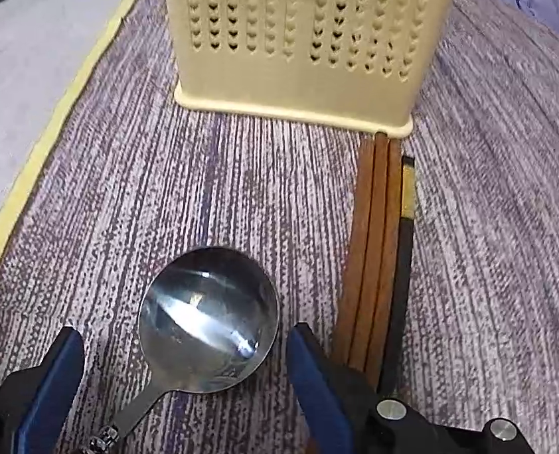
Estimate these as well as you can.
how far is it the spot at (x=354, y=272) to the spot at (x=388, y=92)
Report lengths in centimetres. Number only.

9.7

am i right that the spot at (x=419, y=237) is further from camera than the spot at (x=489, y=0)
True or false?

False.

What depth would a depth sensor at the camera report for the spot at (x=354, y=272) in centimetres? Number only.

15.4

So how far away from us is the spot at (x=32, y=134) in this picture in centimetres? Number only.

19.0

